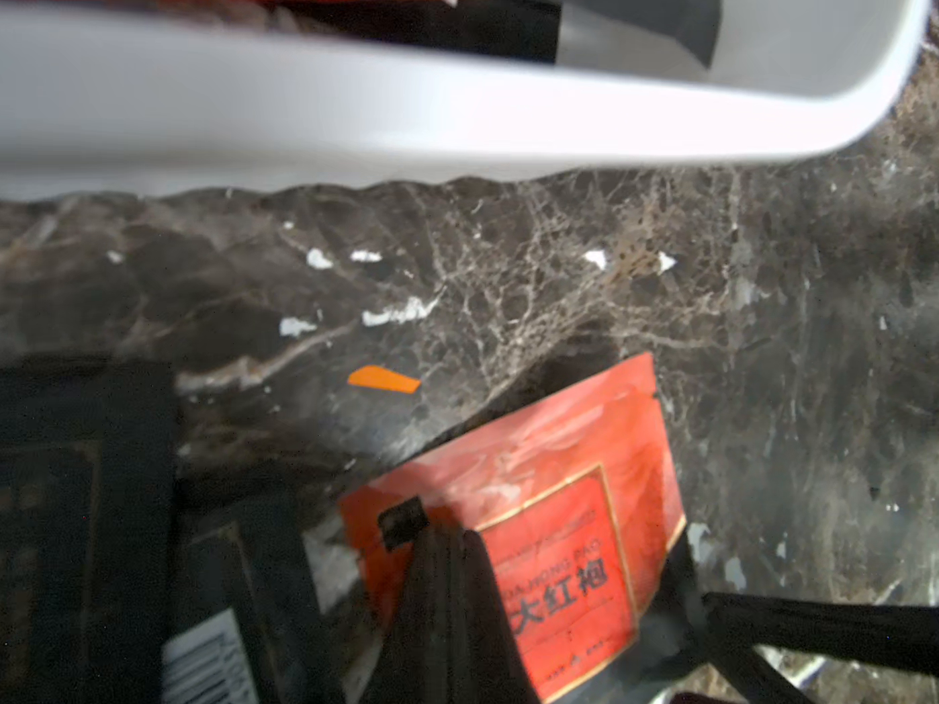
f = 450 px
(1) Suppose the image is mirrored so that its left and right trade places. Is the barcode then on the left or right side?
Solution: right
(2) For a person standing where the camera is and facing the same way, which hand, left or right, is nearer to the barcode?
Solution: left
